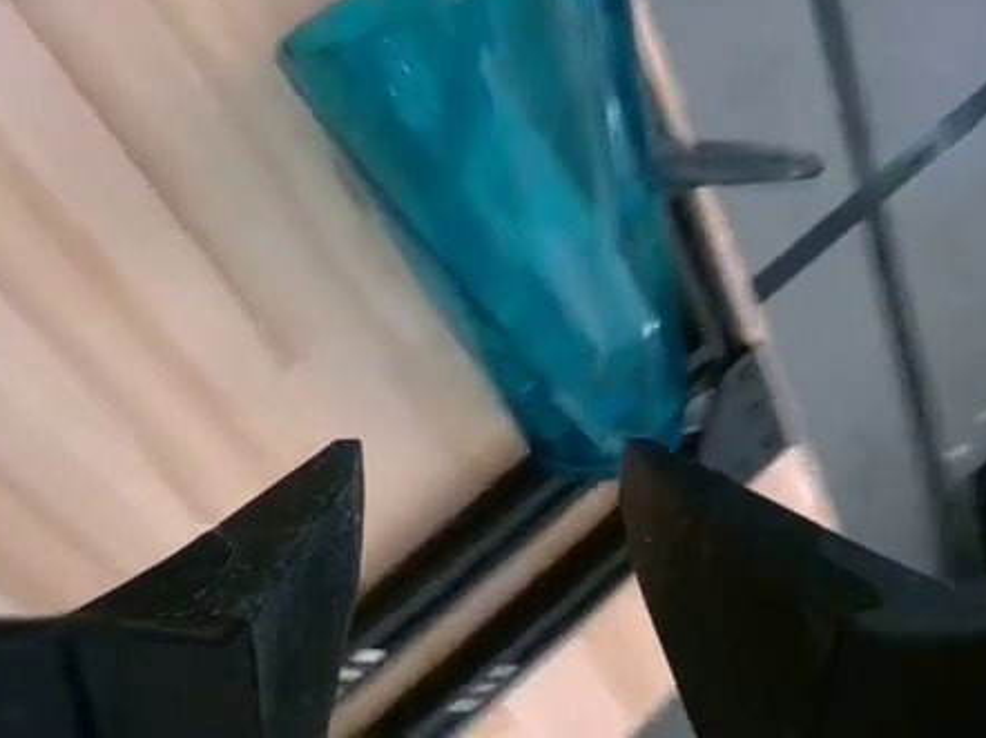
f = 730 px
(1) The teal tumbler near [505, 183] closer than 23 cm to the fingertips?
Solution: yes
